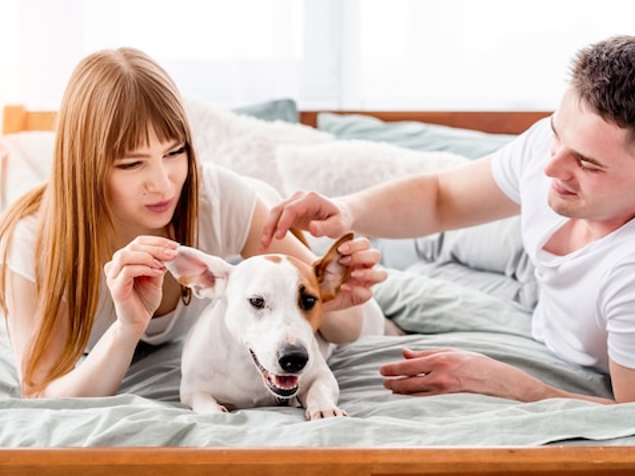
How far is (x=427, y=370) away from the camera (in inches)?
65.7

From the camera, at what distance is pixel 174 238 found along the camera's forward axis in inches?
70.9

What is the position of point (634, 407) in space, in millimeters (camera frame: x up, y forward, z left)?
(-233, 1405, -436)

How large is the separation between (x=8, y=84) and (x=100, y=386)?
212cm

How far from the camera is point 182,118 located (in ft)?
5.50

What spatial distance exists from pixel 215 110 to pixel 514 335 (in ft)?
4.19

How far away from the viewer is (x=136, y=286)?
1.54 m

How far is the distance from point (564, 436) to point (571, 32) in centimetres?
237

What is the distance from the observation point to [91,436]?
1337mm

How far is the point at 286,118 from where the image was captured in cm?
328

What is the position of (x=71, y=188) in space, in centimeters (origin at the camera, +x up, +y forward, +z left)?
(8, 167, 40)

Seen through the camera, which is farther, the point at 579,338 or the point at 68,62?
the point at 68,62

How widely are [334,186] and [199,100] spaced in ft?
1.74

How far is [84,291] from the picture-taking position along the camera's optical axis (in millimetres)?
1707

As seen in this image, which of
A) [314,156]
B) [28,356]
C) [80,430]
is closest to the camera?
[80,430]

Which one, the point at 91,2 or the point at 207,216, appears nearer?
the point at 207,216

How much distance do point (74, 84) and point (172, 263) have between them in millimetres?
376

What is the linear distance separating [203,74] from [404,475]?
8.18ft

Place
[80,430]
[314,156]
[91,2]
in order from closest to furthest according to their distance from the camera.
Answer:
[80,430] → [314,156] → [91,2]

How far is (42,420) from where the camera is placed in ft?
4.62

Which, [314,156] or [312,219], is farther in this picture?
[314,156]

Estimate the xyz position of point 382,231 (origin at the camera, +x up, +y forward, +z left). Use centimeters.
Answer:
(1, 205, -13)

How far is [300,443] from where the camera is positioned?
4.35 feet
